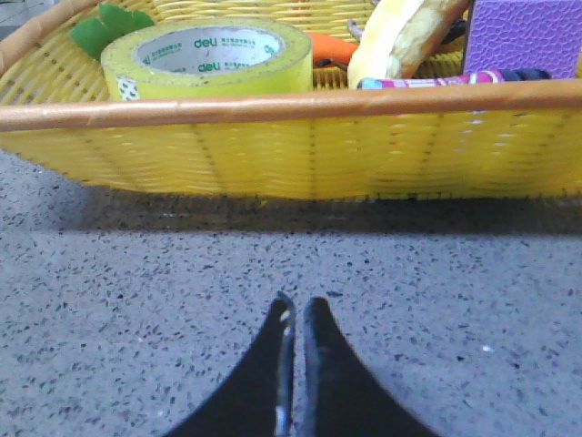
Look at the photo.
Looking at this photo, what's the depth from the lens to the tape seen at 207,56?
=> about 11.4 inches
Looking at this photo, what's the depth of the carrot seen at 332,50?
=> about 12.3 inches
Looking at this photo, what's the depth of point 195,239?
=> about 8.1 inches
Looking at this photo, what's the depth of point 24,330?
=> about 6.6 inches
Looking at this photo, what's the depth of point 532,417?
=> about 5.4 inches
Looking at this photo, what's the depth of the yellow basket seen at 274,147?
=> about 6.9 inches
